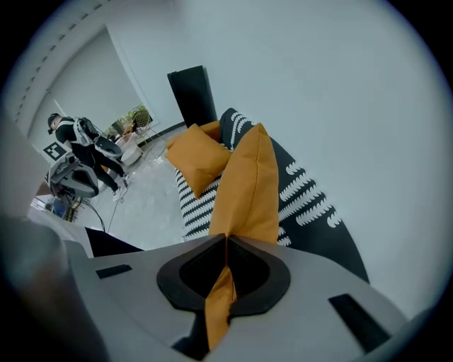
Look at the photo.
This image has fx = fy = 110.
<question>I need the width of the cushion at x=200, y=158. Answer in a sentence.</question>
<answer>That'd be about 30.3 centimeters.</answer>
